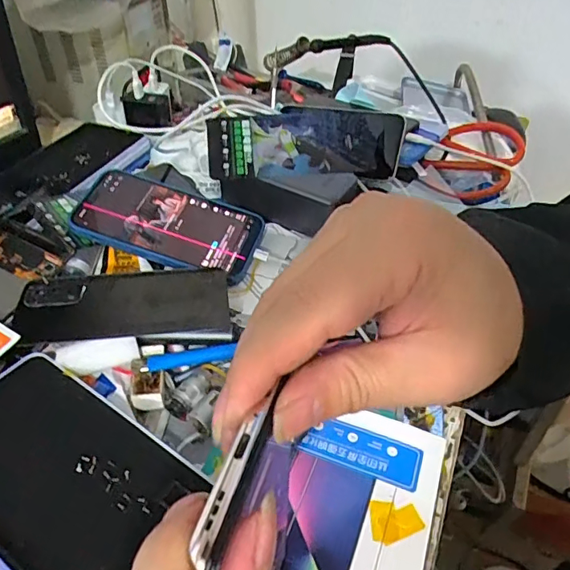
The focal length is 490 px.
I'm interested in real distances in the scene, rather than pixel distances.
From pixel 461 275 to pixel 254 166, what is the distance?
328mm

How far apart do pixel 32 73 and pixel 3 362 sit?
0.502 m

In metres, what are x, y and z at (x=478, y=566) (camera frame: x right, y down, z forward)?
(0.377, 0.547, 0.959)

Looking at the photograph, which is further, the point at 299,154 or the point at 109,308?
the point at 299,154

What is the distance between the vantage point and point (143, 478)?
0.290m

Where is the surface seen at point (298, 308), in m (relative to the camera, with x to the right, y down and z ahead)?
(0.004, 0.007, 0.149)

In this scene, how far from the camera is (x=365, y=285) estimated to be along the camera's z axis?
15.0cm

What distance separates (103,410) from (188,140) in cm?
33.7

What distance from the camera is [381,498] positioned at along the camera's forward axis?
291mm

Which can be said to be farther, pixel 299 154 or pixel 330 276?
pixel 299 154

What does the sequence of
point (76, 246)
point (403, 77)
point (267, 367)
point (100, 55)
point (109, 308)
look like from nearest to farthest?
point (267, 367), point (109, 308), point (76, 246), point (100, 55), point (403, 77)

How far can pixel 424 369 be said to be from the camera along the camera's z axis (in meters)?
0.163

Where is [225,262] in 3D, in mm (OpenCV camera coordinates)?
(-51, -19, 428)

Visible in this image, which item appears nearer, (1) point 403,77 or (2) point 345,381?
(2) point 345,381

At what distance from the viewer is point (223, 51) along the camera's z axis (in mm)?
754

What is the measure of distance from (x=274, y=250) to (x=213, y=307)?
0.102m

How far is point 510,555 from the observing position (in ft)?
3.151

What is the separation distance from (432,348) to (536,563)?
1.041 m

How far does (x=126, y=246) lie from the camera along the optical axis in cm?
43.0

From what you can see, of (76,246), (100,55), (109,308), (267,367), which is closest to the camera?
(267,367)

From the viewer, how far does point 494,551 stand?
96.5 cm

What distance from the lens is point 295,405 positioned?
15.3 cm

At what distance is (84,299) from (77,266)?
0.169ft
